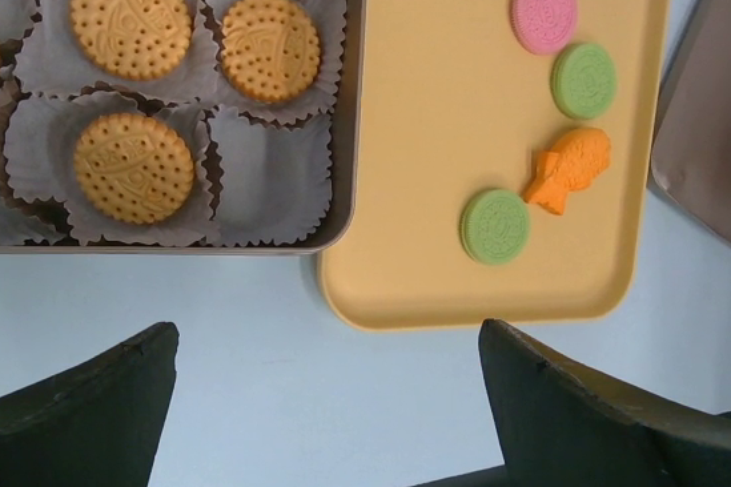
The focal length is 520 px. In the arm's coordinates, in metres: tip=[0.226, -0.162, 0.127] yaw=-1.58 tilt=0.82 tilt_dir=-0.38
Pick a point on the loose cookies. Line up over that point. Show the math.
Loose cookies: pixel (545, 9)
Spot straight below the gripper: (241, 278)
Gap right in the image ~ 0.175 m
Gap up in the image ~ 0.148 m
Image right, in the arm's axes = (cos(yaw), sin(yaw)) = (cos(-1.58), sin(-1.58)) = (-0.009, -1.000)
Image up, in the arm's axes = (-sin(yaw), cos(yaw)) = (1.000, -0.009)
Move = gap right * image right + gap up * image up = 0.175 * (-0.009, -1.000) + 0.148 * (1.000, -0.009) = (0.146, -0.176) m
New position = tip + move = (0.226, -0.162) + (0.146, -0.176) = (0.372, -0.338) m
Distance to move = sqrt(0.146**2 + (-0.176)**2) = 0.229 m
Lined up already (within 0.02 m)? 0.229 >= 0.02, so no
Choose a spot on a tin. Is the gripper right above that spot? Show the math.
Tin: pixel (352, 108)
Spot straight below the gripper: (241, 278)
Gap right in the image ~ 0.036 m
Gap up in the image ~ 0.076 m
Image right, in the arm's axes = (cos(yaw), sin(yaw)) = (cos(-1.58), sin(-1.58)) = (-0.009, -1.000)
Image up, in the arm's axes = (-sin(yaw), cos(yaw)) = (1.000, -0.009)
Move = gap right * image right + gap up * image up = 0.036 * (-0.009, -1.000) + 0.076 * (1.000, -0.009) = (0.076, -0.037) m
New position = tip + move = (0.226, -0.162) + (0.076, -0.037) = (0.302, -0.199) m
Distance to move = sqrt(0.076**2 + (-0.037)**2) = 0.085 m
Lined up (within 0.02 m)? 0.085 >= 0.02, so no
